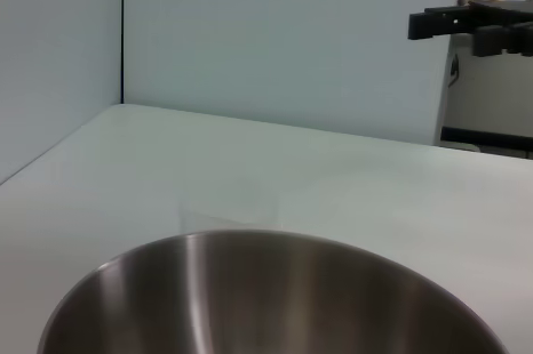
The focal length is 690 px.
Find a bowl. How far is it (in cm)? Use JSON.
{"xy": [212, 297], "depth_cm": 41.2}
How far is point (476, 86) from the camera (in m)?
2.071
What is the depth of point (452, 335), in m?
0.354
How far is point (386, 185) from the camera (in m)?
0.710
